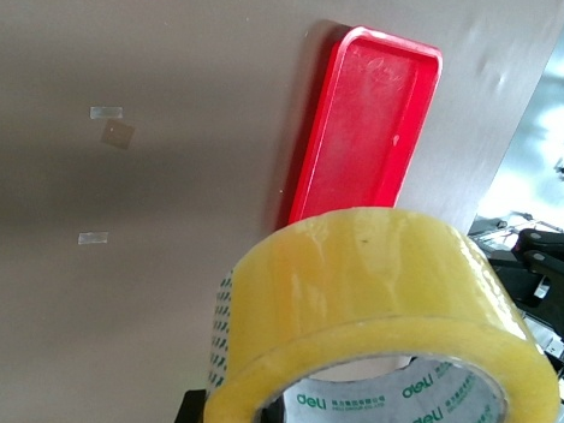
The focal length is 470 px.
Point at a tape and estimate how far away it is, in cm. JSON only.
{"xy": [370, 316], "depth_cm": 11.9}
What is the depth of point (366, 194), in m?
0.820
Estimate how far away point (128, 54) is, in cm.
43.3
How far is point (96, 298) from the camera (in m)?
0.534
